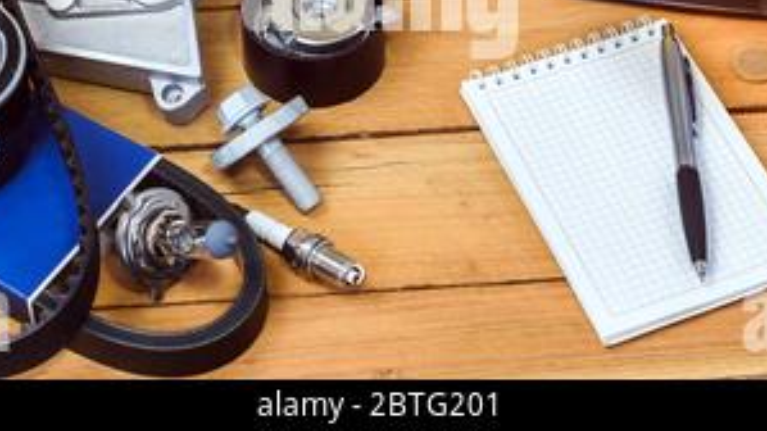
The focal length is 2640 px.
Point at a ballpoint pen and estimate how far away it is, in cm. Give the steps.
Location: (686, 147)
Edge pixels: (670, 24), (701, 278)
Size in the image = √((701 − 670)² + (278 − 24)²) = 256 px
Physical size ≈ 11.1 cm
Depth = focal length × physical size / size in the image = 2640 × 11.1 / 256 = 114.5 cm
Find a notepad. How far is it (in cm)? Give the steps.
Location: (629, 183)
Edge pixels: (509, 65), (752, 293)
Size in the image = √((752 − 509)² + (293 − 65)²) = 333 px
Physical size ≈ 14.3 cm
Depth = focal length × physical size / size in the image = 2640 × 14.3 / 333 = 113.4 cm
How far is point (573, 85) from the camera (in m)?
1.168
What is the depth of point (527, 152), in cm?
114.5
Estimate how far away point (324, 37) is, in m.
1.147
